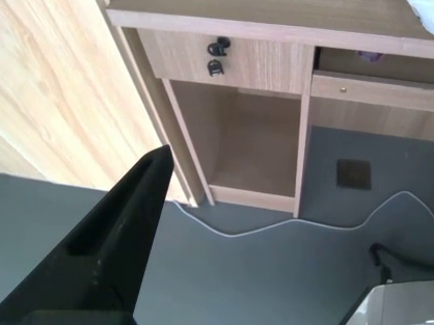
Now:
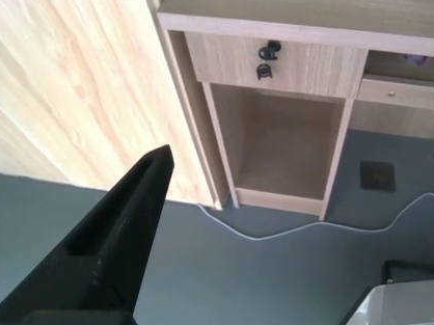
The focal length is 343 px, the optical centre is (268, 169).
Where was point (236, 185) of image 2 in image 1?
[209, 182]
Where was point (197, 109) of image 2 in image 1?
[161, 106]
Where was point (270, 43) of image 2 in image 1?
[219, 39]
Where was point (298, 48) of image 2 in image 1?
[247, 44]
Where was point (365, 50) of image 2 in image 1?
[311, 46]
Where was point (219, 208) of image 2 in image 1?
[194, 205]
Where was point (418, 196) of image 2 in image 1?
[393, 194]
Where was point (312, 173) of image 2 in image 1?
[285, 171]
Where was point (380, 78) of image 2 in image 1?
[330, 74]
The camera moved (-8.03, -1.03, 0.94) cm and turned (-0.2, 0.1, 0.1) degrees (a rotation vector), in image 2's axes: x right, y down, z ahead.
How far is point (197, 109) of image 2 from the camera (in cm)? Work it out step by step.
In image 1: (161, 106)
Lens distortion: small
Corrected for the turn = (161, 106) rotated by (0.2, -0.1, -0.1) degrees = (160, 105)
Parallax in x = 160 - 197 = -37 px
Pixels from centre = 160 - 268 = -108 px
Depth = (focal length * move right - pixels from centre * move ahead) / parallax = (343 * (-8.03) - (-108) * 0.94) / (-37) = (-2754.29 - (-101.52)) / (-37) = -2652.77 / (-37) = 71.7 cm
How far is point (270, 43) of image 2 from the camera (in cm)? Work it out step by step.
In image 1: (219, 39)
Lens distortion: small
Corrected for the turn = (219, 39) rotated by (0.2, -0.1, -0.1) degrees = (218, 38)
Parallax in x = 218 - 270 = -52 px
Pixels from centre = 218 - 268 = -50 px
Depth = (focal length * move right - pixels from centre * move ahead) / parallax = (343 * (-8.03) - (-50) * 0.94) / (-52) = (-2754.29 - (-47)) / (-52) = -2707.29 / (-52) = 52.1 cm
